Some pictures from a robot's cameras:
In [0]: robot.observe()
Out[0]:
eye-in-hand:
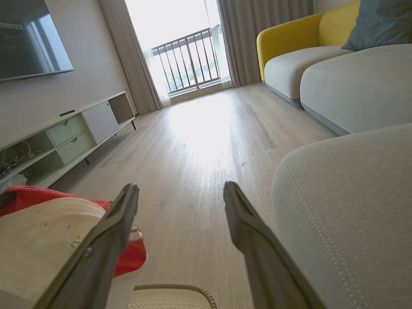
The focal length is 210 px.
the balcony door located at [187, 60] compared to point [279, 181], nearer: point [279, 181]
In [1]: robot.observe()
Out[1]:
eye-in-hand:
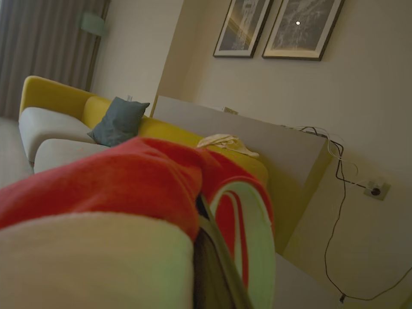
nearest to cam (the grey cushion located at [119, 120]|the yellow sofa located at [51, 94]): grey cushion
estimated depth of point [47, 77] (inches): 106
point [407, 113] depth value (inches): 44
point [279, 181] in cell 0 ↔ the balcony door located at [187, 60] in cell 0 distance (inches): 135
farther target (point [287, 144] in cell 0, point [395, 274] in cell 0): point [287, 144] in cell 0
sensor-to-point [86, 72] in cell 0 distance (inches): 95
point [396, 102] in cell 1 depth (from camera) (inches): 45
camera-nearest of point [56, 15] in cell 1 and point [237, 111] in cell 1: point [237, 111] in cell 1
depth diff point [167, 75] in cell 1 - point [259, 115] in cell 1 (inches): 17
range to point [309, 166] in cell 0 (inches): 17
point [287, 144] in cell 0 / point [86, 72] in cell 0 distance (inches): 95
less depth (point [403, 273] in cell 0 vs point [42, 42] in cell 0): point [403, 273] in cell 0
